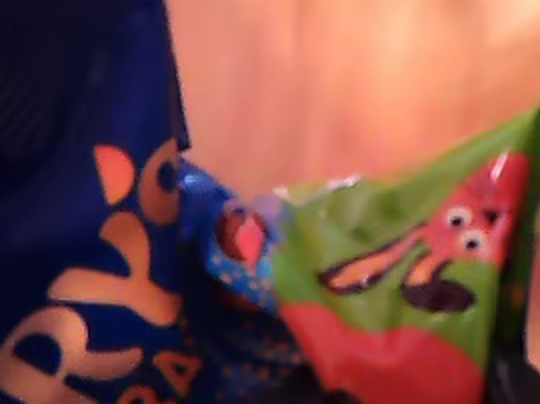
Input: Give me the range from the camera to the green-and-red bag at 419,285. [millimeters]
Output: 114
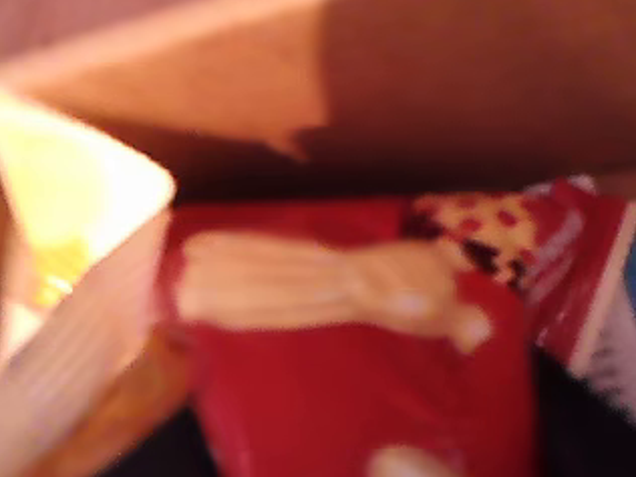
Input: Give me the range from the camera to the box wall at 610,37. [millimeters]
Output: 108
